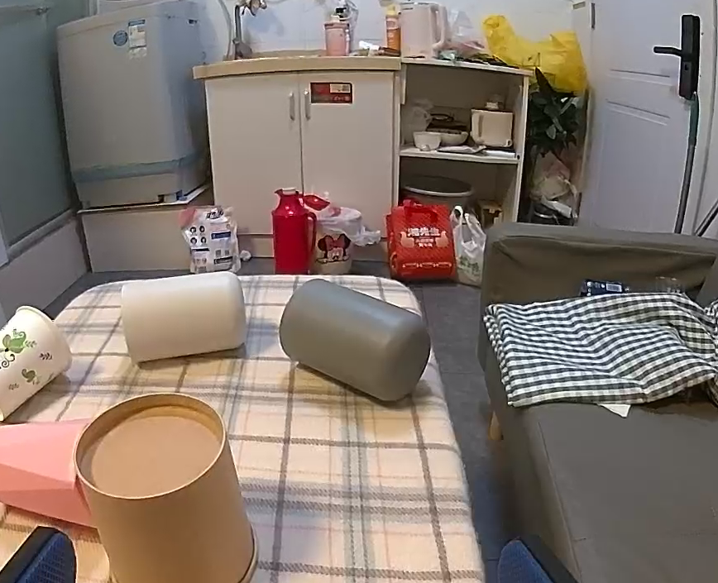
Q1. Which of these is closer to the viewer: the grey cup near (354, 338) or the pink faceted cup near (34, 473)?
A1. pink faceted cup

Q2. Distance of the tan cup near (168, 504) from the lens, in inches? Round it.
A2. 7

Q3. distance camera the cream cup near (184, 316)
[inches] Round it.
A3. 16

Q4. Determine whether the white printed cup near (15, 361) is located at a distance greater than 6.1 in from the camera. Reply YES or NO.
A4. YES

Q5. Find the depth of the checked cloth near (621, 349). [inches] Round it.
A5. 31

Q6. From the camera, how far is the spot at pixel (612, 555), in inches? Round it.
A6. 19

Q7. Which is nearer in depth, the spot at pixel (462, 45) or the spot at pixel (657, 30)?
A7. spot at pixel (657, 30)

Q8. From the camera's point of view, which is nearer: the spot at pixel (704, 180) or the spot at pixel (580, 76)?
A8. spot at pixel (704, 180)

